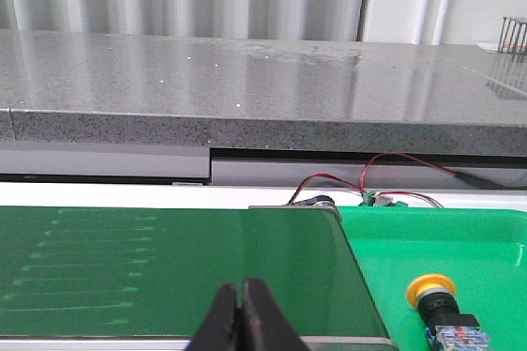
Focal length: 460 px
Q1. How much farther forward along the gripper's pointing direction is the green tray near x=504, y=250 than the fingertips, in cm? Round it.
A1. Looks like 32 centimeters.

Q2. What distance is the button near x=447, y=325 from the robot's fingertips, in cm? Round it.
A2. The fingertips are 27 centimeters from the button near x=447, y=325.

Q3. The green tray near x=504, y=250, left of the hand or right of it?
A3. Easy: right.

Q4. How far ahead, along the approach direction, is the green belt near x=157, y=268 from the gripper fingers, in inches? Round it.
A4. Still 7 inches.

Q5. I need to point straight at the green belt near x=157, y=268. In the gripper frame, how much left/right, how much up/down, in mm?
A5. To center the green belt near x=157, y=268 on the tool axis, the gripper moves 60 millimeters left and 90 millimeters down.

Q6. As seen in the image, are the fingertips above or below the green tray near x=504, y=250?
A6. In the image, the fingertips are below the green tray near x=504, y=250.

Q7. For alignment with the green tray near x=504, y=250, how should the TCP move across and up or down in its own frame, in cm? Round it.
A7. In gripper coordinates, pointing the fingers straight at the green tray near x=504, y=250 calls for a shift of 26 centimeters right and 15 centimeters down.

